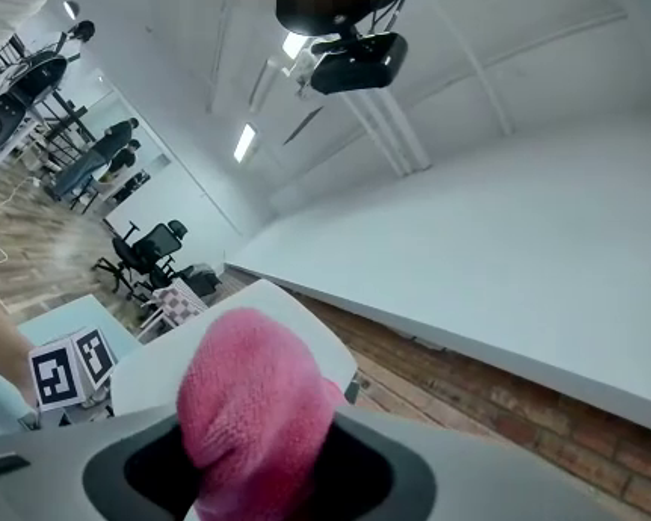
Is distance camera to the surface at (272,204) smaller than 3 meters? True or false?
False.
Tell me the distance from the camera to the surface at (175,207).
3.68 meters.
What's the distance to the surface at (446,403) from the camera position?
0.55 meters.
Where along the depth axis is the surface at (260,396), counting from the camera?
0.06 meters.
